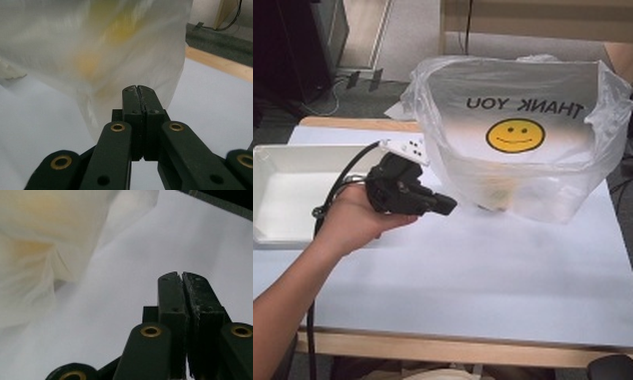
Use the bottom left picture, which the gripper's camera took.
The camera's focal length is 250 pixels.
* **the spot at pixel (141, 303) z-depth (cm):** 33.7
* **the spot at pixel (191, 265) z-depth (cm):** 38.2
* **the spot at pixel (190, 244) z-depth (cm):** 40.4
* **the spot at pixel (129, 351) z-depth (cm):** 6.7
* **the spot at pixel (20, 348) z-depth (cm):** 29.1
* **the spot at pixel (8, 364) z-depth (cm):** 28.2
